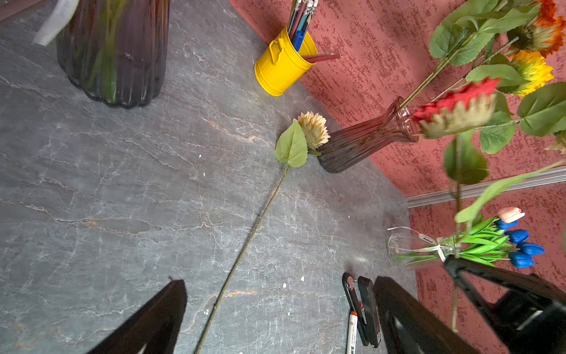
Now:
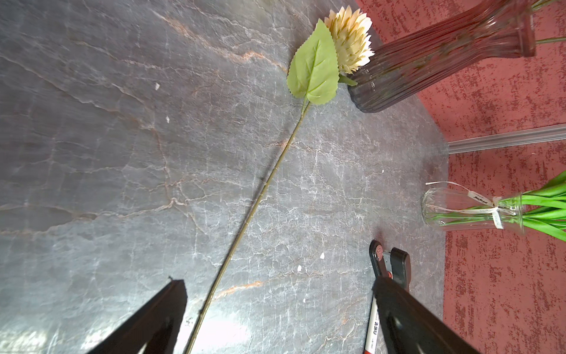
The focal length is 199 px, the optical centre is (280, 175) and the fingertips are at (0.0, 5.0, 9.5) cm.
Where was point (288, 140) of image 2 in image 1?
[276, 189]
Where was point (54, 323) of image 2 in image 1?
[131, 292]
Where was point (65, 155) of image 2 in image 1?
[151, 192]
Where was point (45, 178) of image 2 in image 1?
[141, 203]
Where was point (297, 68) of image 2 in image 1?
[281, 145]
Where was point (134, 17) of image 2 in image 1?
[192, 120]
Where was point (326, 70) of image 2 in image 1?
[299, 147]
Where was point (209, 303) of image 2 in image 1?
[220, 299]
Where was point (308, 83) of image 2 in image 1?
[288, 154]
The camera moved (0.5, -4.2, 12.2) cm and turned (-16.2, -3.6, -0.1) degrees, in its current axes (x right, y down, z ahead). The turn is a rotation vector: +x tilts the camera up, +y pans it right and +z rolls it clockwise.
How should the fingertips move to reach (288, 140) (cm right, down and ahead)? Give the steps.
In image 1: (276, 189)
Lens distortion: small
Without the rotation = (276, 189) rotated by (16.2, 3.6, 0.1) degrees = (289, 132)
Shift in y = 132 - 140 = -8 px, too small to triangulate
Depth by eye ~ 27.8 cm
Right of the camera ~ 1.1 cm
Down from the camera ~ -4.6 cm
From the fingertips = (right, down, depth) - fingertips = (1.1, -4.6, 27.8) - (0.0, 5.0, 9.5) = (1.1, -9.6, 18.3) cm
Between the fingers? no
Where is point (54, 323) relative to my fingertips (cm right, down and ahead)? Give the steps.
In image 1: (131, 292)
Lens distortion: small
Without the rotation = (131, 292) rotated by (16.2, 3.6, 0.1) degrees = (164, 222)
Shift in x = 164 - 54 = 110 px
Pixels from centre = 164 - 280 = -116 px
Depth = (focal length * move right - pixels from centre * move ahead) / shift = (199 * 0.5 - (-116) * 12.2) / 110 = (99.5 - (-1415.2)) / 110 = 1514.7 / 110 = 13.8 cm
Right of the camera ~ -15.8 cm
Down from the camera ~ 9.6 cm
From the fingertips = (right, down, depth) - fingertips = (-15.8, 9.6, 13.8) - (0.0, 5.0, 9.5) = (-15.8, 4.6, 4.3) cm
Between the fingers? no
